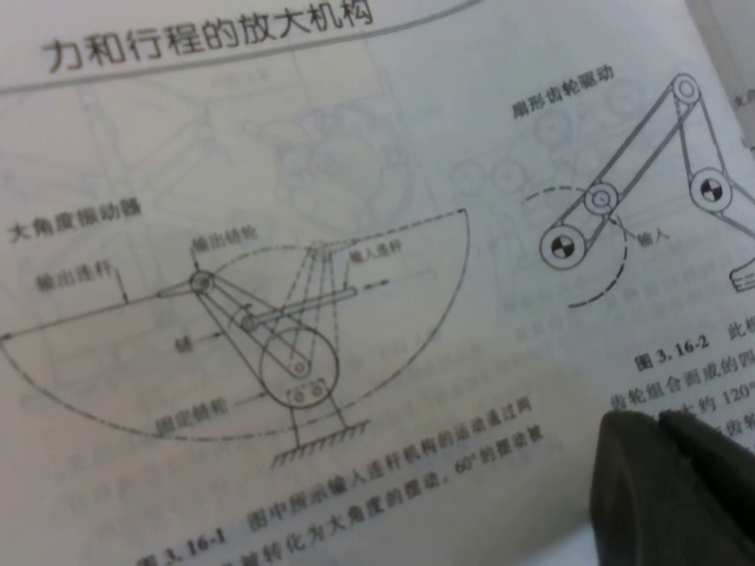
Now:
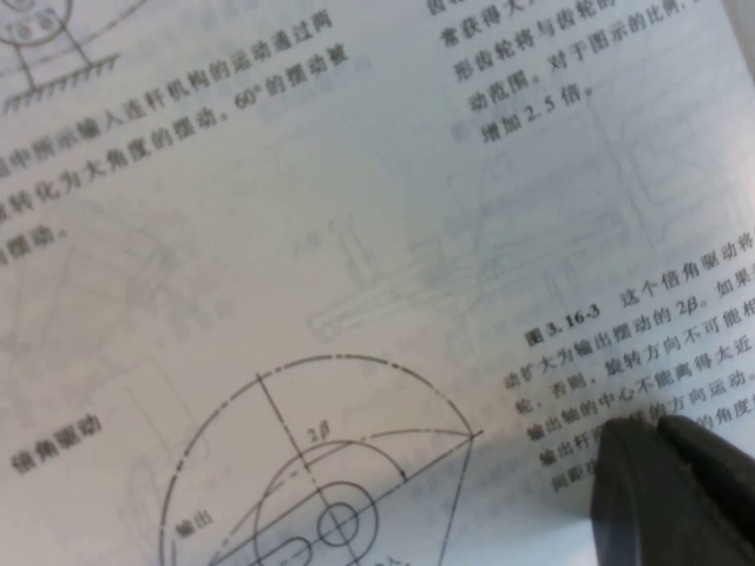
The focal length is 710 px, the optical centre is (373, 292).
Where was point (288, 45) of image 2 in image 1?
[502, 419]
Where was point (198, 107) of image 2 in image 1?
[422, 467]
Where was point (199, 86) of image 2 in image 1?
[426, 449]
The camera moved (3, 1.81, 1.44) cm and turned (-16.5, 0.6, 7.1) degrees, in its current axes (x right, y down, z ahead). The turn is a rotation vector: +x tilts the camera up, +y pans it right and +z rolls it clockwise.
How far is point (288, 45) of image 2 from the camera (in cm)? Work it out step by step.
In image 1: (502, 419)
Lens distortion: small
With the camera's turn undone = (502, 419) rotated by (16.5, -0.6, -7.1) degrees = (495, 197)
Parallax in x = 495 − 288 = 207 px
Pixels from centre = 495 − 373 = 122 px
Depth = (focal length × move right − pixels from centre × move ahead) ÷ parallax = (710 × 3 − 122 × 1.44) ÷ 207 = (2130 − 175.68) ÷ 207 = 1954.32 ÷ 207 = 9.4 cm
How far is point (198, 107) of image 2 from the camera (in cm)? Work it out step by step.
In image 1: (422, 467)
Lens distortion: small
With the camera's turn undone = (422, 467) rotated by (16.5, -0.6, -7.1) degrees = (421, 253)
Parallax in x = 421 − 198 = 223 px
Pixels from centre = 421 − 373 = 48 px
Depth = (focal length × move right − pixels from centre × move ahead) ÷ parallax = (710 × 3 − 48 × 1.44) ÷ 223 = (2130 − 69.12) ÷ 223 = 2060.88 ÷ 223 = 9.2 cm
